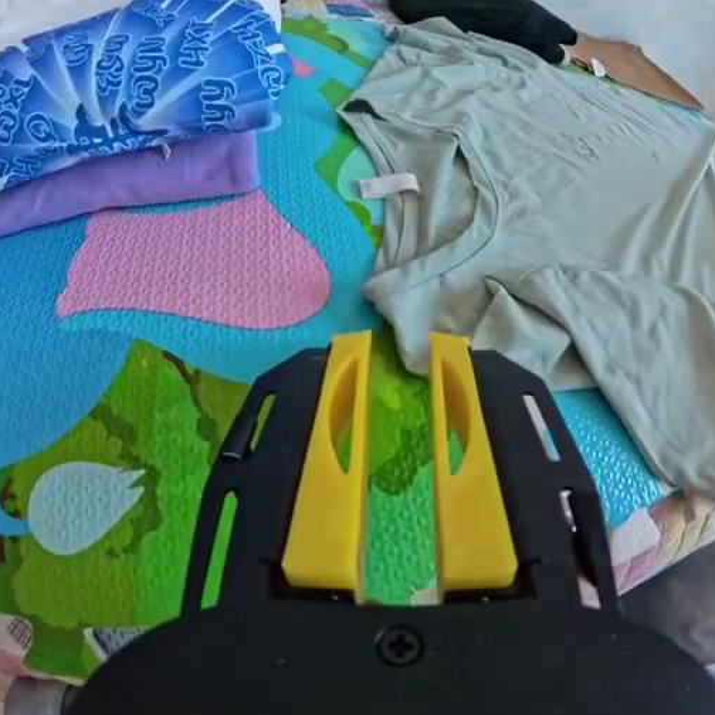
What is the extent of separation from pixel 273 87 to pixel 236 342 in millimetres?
164

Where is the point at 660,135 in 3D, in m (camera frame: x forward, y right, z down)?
(0.525, 0.548, -0.407)

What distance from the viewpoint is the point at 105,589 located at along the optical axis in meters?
0.178

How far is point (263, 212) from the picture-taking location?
0.306 metres

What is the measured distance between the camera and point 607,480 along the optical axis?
239 millimetres

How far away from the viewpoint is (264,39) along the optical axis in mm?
208

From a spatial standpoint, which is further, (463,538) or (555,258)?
(555,258)

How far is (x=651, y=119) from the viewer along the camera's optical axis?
0.558 meters

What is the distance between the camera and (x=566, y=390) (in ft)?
0.866

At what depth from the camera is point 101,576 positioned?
0.593 feet

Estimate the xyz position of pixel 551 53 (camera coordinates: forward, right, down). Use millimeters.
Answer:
(573, 359, -588)

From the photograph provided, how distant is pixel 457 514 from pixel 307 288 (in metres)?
0.228

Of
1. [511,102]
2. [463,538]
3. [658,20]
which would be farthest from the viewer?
[658,20]

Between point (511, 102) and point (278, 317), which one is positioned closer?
point (278, 317)

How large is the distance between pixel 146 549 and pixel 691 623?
2.097 ft

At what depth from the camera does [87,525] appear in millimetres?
190

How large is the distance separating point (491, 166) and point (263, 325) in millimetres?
290

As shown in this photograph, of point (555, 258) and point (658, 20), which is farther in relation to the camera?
point (658, 20)

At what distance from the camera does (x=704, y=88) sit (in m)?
0.992

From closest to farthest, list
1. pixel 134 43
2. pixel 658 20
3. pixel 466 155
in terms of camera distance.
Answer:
pixel 134 43, pixel 466 155, pixel 658 20

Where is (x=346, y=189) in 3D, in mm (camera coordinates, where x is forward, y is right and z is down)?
(331, -12, -146)

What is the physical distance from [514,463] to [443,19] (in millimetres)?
731

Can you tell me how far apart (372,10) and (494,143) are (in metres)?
0.514
